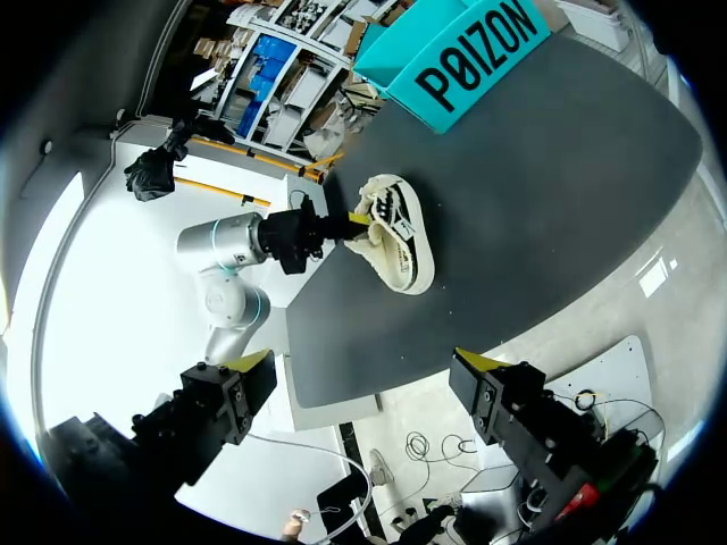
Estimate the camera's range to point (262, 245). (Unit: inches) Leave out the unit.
15.1
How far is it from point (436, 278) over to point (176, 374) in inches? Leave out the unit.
61.7
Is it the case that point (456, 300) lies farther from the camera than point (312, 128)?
no
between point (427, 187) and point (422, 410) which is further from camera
point (422, 410)
